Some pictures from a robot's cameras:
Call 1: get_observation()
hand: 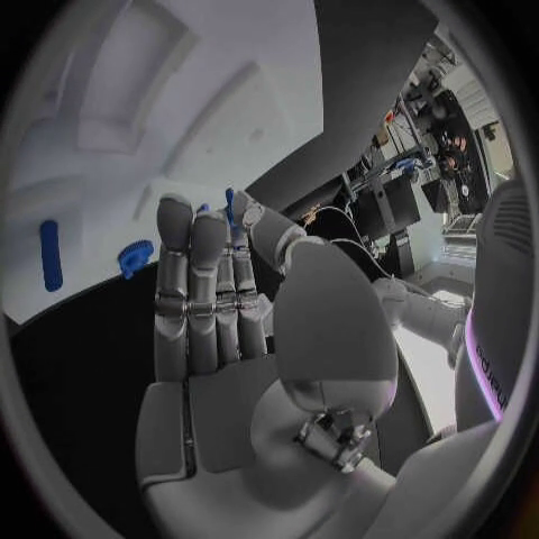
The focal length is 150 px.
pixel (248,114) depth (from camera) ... 11 centimetres
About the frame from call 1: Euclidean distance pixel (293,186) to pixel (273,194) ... 7 centimetres
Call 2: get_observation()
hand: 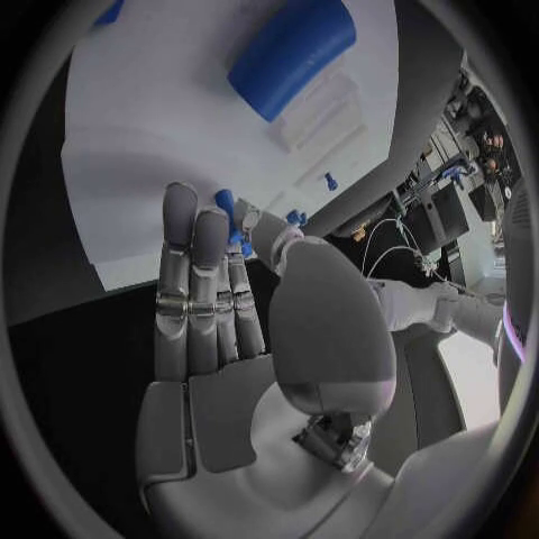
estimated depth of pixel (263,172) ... 14 centimetres
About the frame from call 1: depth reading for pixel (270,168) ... 23 centimetres
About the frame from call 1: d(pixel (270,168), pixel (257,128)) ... 10 centimetres
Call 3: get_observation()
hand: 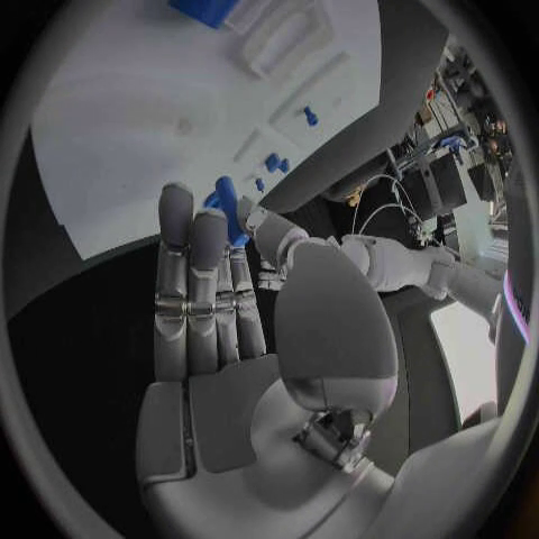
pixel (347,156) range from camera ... 37 centimetres
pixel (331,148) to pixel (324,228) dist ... 199 centimetres
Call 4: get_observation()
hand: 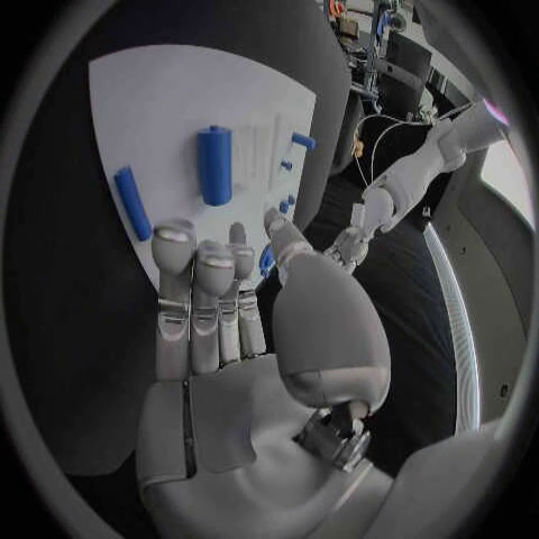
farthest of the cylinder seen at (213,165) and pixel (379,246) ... pixel (379,246)
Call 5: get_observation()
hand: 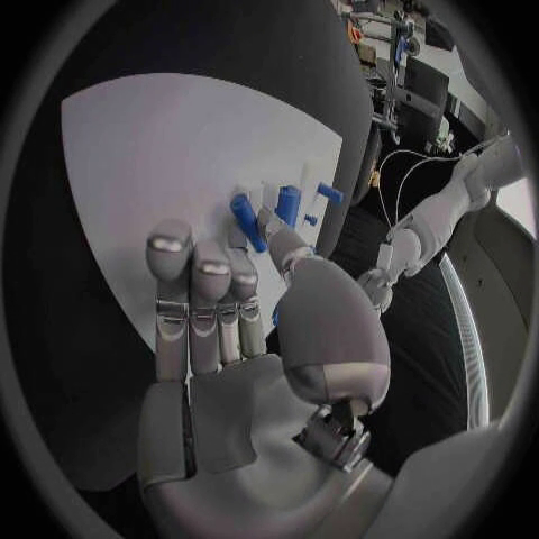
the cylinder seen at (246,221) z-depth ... 13 centimetres
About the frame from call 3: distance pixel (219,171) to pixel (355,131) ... 30 centimetres
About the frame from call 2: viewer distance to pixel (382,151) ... 18 centimetres
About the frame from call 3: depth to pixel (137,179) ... 11 centimetres
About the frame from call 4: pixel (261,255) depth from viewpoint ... 36 centimetres
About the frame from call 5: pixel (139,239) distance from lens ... 8 centimetres
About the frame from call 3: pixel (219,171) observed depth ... 19 centimetres
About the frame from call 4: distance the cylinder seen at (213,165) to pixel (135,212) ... 7 centimetres
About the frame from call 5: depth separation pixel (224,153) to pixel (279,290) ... 21 centimetres
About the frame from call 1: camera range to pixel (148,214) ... 15 centimetres
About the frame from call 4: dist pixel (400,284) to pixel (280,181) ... 153 centimetres
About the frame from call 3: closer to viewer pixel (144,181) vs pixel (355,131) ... pixel (144,181)
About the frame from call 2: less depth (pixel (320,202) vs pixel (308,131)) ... pixel (308,131)
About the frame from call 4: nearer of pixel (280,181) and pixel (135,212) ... pixel (135,212)
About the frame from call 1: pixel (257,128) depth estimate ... 13 centimetres
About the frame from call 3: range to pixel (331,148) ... 29 centimetres
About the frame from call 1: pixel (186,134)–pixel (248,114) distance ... 6 centimetres
